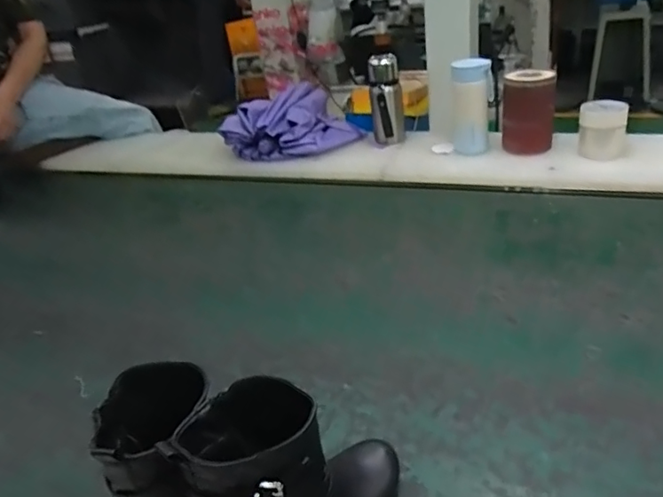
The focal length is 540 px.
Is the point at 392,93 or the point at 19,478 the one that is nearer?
the point at 19,478

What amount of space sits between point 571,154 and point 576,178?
3.75 inches

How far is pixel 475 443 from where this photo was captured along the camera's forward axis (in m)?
0.538

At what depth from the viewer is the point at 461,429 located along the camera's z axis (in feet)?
1.818

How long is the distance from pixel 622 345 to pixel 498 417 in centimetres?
19.1

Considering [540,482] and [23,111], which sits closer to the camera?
[540,482]

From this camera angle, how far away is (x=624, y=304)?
678 millimetres

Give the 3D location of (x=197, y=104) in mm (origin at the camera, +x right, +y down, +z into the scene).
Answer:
(-542, -588, 2236)

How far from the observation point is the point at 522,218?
36.31 inches

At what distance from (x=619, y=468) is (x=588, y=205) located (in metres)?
0.561

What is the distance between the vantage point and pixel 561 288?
0.738 meters

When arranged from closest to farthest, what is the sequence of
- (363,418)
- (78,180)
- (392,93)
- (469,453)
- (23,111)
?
(469,453)
(363,418)
(392,93)
(78,180)
(23,111)

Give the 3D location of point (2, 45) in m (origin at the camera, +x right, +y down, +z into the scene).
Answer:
(-0.802, -0.496, 1.380)

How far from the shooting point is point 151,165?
1.255 meters

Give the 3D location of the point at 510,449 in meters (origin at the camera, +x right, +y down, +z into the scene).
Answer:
(0.179, 0.200, 0.522)

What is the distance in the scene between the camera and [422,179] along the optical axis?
1.085m

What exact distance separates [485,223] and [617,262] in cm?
23.1

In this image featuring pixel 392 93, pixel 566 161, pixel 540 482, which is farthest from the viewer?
pixel 392 93

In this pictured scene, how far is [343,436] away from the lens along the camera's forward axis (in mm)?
571

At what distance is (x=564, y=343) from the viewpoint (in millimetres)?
639

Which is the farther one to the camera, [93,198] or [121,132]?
[121,132]

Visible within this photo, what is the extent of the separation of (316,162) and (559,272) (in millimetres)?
608

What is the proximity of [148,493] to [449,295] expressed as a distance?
0.491 meters
